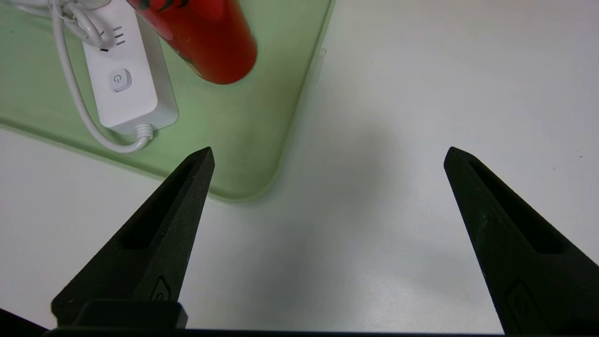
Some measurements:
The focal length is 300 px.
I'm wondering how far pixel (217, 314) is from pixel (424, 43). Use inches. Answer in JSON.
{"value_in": 10.3}
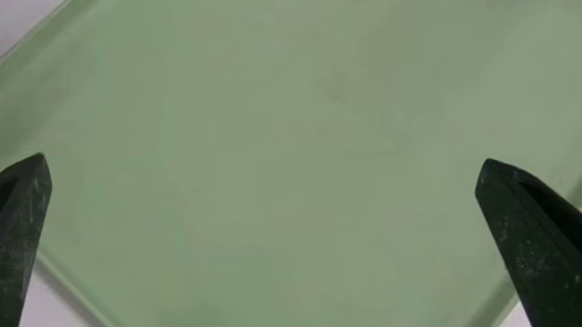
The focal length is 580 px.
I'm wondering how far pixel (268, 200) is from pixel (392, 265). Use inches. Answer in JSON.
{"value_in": 2.5}
